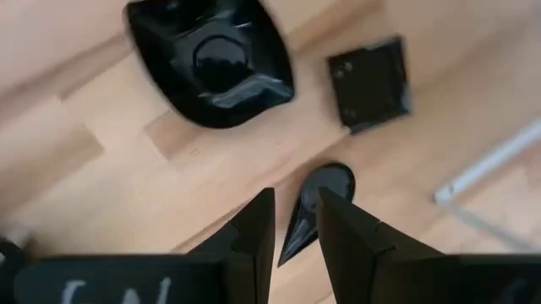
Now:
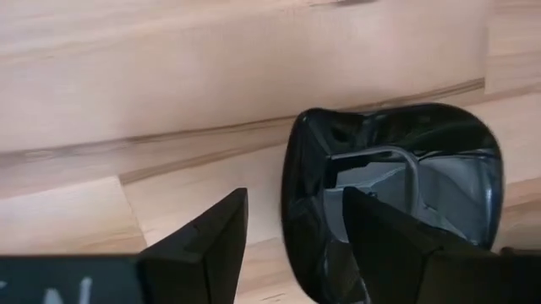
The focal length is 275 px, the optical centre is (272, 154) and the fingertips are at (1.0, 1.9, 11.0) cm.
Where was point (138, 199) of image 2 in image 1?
[78, 110]
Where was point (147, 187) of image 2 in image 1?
[78, 98]
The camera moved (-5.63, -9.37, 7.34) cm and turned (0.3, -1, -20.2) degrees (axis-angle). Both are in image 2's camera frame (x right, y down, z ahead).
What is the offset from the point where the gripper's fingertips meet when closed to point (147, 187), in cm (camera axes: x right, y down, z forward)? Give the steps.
Same point in image 1: (78, 98)
Lens distortion: small
With the camera's turn undone = (78, 98) rotated by (-0.3, 1, 20.2) degrees = (116, 38)
Disparity in y = 38 − 187 = -149 px
Pixels from centre = 38 − 154 = -116 px
Depth = (focal length × move down − pixels from centre × move ahead) / disparity = (275 × (-9.37) − (-116) × 7.34) / (-149) = (-2576.75 − (-851.44)) / (-149) = -1725.31 / (-149) = 11.6 cm
Right of the camera = (x − centre x) × depth / focal length = (147 − 272) × 11.6 / 275 = -5.3 cm
Down from the camera = (y − centre y) × depth / focal length = (187 − 154) × 11.6 / 275 = 1.4 cm
From the fingertips = (right, down, depth) − fingertips = (-5.3, 1.4, 11.6) − (1.0, 1.9, 11.0) = (-6.3, -0.5, 0.6) cm
Between the fingers? no
